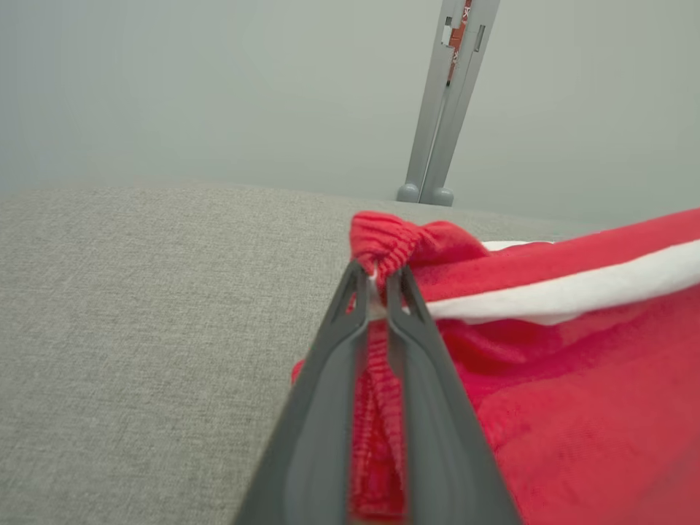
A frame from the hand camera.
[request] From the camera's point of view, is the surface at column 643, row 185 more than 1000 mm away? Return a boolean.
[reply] False
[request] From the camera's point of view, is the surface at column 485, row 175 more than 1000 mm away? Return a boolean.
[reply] False
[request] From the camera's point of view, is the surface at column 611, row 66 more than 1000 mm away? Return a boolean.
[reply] False
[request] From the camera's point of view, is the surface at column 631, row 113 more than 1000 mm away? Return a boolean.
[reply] False
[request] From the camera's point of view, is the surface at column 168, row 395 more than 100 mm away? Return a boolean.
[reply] True
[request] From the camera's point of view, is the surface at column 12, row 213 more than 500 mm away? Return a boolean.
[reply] False
